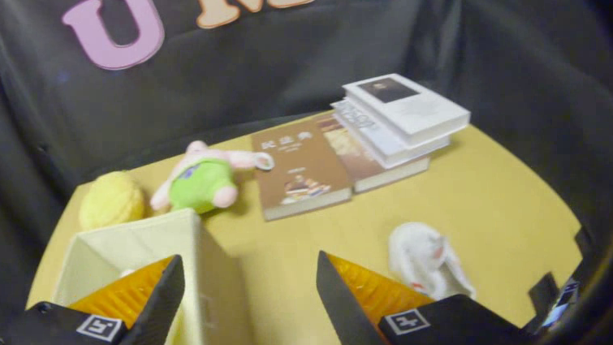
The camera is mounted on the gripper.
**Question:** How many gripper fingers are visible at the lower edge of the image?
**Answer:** Two

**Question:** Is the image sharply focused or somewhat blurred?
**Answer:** Somewhat blurred

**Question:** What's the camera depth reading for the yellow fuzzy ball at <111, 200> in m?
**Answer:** 0.442

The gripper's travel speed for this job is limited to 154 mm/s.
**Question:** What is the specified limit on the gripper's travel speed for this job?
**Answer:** The gripper's travel speed is limited to 154 mm/s.

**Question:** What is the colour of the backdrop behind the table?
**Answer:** Black

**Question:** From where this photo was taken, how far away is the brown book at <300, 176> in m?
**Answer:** 0.518

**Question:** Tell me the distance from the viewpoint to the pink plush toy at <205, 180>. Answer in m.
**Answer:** 0.444

